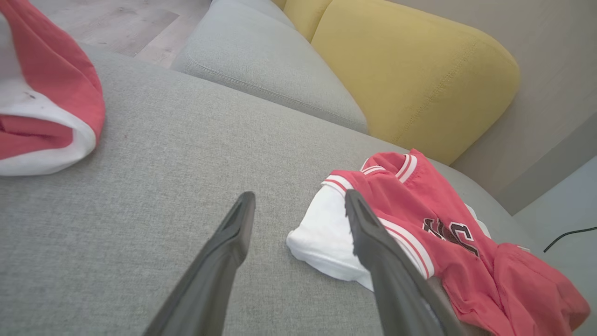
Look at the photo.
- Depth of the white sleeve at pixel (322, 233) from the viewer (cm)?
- About 19.1 cm from the camera.
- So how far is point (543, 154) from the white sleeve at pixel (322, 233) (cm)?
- About 77.0 cm, straight-line.
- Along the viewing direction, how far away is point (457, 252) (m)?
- Around 0.226 m.
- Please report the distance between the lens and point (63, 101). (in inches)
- The camera is 6.4 in from point (63, 101).
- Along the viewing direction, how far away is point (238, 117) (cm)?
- About 30.1 cm.
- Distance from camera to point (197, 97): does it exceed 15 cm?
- yes
